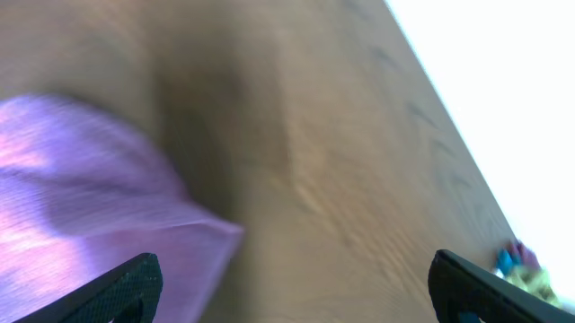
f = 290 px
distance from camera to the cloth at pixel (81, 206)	14.0 centimetres
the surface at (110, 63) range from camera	19.6 centimetres
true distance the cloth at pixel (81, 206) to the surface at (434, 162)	50.6 centimetres
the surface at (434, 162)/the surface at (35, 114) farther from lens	the surface at (434, 162)
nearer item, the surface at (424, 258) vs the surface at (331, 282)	the surface at (331, 282)
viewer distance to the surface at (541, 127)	54.3 centimetres
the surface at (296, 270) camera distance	29.1 centimetres
